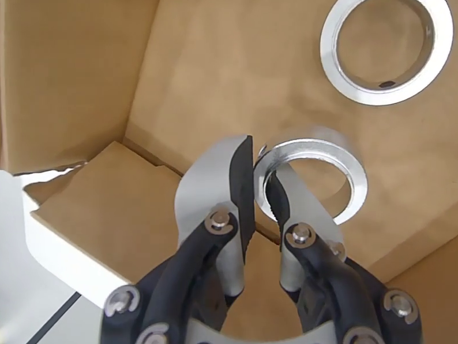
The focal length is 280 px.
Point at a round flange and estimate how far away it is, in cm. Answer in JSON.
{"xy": [432, 8], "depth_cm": 9.6}
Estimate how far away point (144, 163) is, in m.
0.179
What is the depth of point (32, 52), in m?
0.113
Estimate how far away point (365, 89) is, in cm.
11.6
